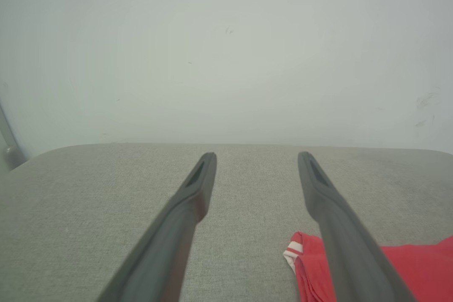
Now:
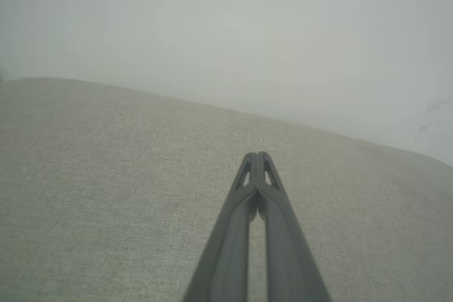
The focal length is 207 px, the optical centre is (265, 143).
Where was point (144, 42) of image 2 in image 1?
[147, 99]
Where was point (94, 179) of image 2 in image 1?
[124, 228]
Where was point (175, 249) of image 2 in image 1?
[198, 275]
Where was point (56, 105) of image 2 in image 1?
[82, 171]
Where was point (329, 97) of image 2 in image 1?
[320, 114]
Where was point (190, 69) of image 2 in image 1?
[191, 114]
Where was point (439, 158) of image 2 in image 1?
[445, 149]
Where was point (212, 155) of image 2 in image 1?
[220, 189]
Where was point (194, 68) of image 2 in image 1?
[194, 113]
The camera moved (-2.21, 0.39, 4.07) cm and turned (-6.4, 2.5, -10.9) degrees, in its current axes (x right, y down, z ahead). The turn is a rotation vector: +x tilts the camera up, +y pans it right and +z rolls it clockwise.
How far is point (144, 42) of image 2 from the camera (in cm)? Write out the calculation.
Match in image 1: (147, 99)
Lens distortion: small
Without the rotation = (147, 99) rotated by (6.4, -2.5, 10.9) degrees = (144, 49)
Parallax in y = 49 − 42 = 7 px, too small to triangulate
Estimated depth ≈ 52.9 cm
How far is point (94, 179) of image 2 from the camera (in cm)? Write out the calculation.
Match in image 1: (124, 228)
Lens distortion: too large to triangulate
Estimated depth ≈ 20.6 cm
